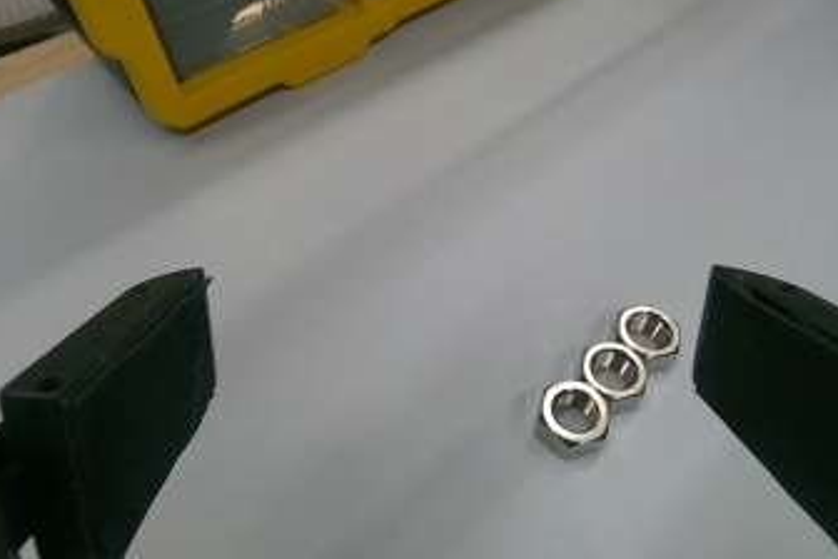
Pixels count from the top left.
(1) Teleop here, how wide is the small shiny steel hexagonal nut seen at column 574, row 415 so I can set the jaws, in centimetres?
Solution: Roughly 2 cm.
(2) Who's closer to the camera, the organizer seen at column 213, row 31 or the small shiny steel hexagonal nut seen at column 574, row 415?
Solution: The small shiny steel hexagonal nut is the nearer one.
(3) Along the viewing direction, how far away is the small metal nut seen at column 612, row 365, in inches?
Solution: Approximately 8 in.
